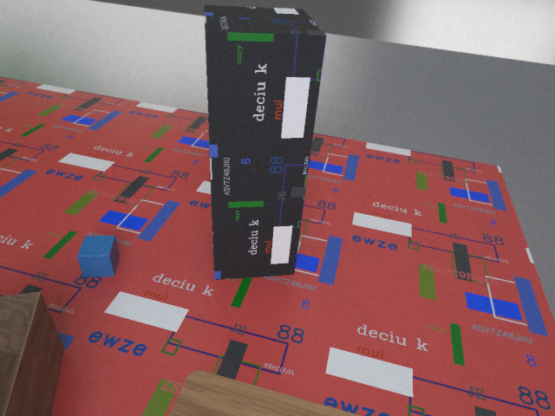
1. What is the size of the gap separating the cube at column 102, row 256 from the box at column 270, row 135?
10.5 cm
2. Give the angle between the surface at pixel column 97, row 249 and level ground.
0 degrees
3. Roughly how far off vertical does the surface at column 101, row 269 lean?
0 degrees
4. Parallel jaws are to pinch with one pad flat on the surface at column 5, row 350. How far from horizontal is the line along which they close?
0 degrees
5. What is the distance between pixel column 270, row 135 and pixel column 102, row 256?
21.9 cm
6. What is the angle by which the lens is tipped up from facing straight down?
53 degrees
